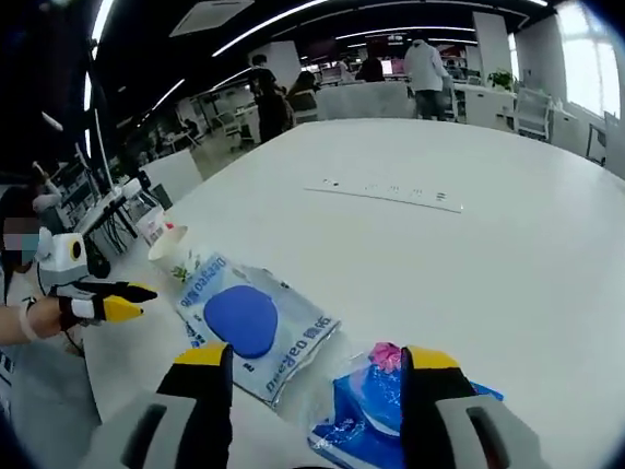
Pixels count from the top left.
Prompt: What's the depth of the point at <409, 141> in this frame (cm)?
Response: It's about 55.8 cm away.

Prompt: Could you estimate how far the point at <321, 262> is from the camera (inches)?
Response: That's 11.3 in.

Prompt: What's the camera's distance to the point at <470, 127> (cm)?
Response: Close to 60.8 cm.

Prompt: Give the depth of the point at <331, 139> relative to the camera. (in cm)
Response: The depth is 70.0 cm.

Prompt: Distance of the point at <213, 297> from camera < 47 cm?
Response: Yes.

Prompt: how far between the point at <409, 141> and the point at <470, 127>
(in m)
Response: ~0.320 m

